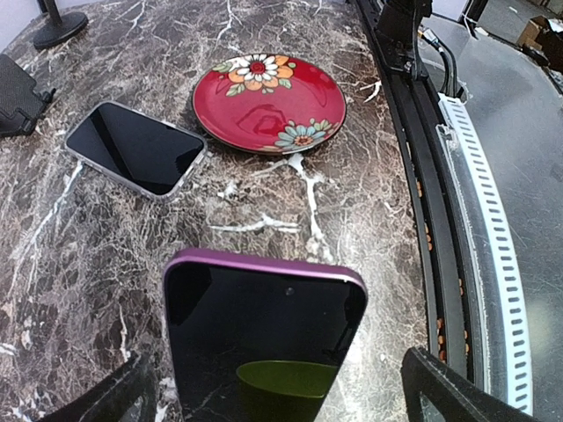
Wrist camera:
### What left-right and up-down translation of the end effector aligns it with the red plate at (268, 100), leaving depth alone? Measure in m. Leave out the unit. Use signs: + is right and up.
-0.01, 0.07

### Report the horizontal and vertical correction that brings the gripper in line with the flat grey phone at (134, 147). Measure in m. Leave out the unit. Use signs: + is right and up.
-0.14, 0.04

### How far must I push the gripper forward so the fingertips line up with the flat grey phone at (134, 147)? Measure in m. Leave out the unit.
0.20

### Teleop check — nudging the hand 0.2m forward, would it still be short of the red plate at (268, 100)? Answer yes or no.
yes

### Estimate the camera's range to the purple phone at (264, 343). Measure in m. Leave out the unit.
0.10

